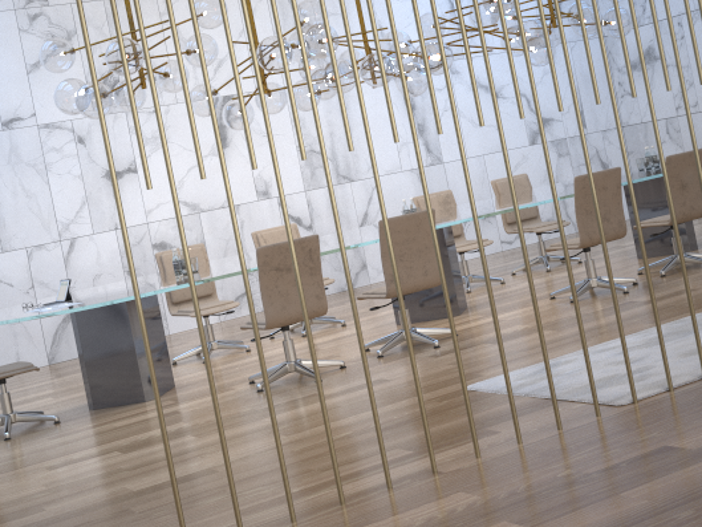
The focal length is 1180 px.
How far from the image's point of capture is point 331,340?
10087 mm

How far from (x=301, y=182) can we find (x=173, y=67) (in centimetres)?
430

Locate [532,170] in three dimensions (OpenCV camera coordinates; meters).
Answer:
(2.35, -1.22, 15.45)

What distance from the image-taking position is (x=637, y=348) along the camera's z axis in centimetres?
712

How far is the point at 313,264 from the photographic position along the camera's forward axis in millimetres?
8285

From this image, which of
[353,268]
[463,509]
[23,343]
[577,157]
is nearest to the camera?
[463,509]

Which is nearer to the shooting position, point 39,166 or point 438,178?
point 39,166

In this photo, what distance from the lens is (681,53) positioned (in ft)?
49.5

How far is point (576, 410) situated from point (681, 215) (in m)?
4.54

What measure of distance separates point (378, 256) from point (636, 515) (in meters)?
10.0

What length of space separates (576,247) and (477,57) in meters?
6.03

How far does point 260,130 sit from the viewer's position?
1351cm

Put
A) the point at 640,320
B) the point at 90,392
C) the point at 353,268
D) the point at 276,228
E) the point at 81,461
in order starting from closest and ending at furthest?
1. the point at 81,461
2. the point at 640,320
3. the point at 90,392
4. the point at 276,228
5. the point at 353,268

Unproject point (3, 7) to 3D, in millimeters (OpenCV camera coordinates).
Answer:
(-3659, -2693, 12038)

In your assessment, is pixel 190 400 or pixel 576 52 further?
pixel 576 52

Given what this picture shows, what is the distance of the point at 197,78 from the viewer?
13128 mm

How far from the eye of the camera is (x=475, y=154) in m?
15.0

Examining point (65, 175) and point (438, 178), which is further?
point (438, 178)

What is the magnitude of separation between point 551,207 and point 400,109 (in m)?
2.57

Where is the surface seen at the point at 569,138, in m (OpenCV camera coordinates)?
(2.89, -1.66, 15.78)

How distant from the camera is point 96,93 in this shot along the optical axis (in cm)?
458

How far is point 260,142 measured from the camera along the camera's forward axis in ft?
44.3

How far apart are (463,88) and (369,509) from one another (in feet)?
34.8
